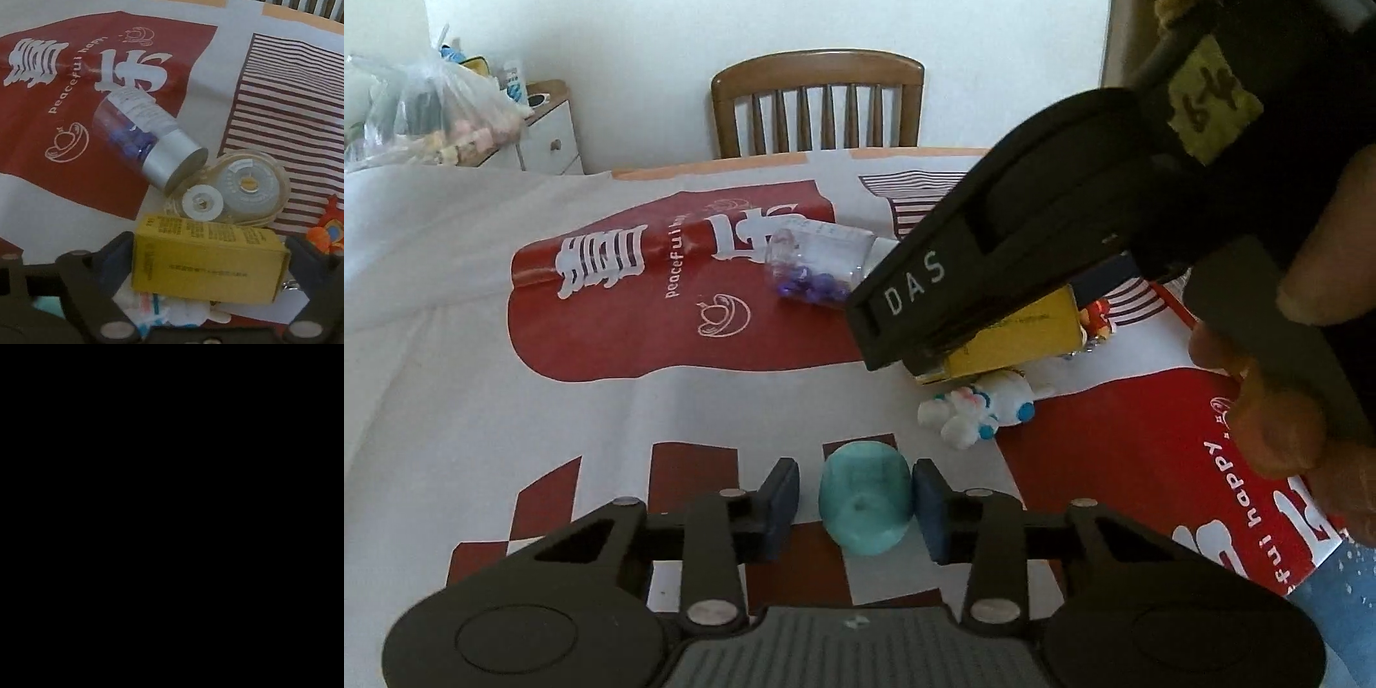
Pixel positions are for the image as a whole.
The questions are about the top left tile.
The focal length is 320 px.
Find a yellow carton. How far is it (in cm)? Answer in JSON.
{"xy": [209, 263], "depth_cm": 12.5}
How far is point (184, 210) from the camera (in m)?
0.180
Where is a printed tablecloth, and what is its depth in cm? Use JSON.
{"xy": [5, 0], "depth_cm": 32.9}
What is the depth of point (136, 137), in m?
0.181
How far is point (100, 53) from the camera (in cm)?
24.3
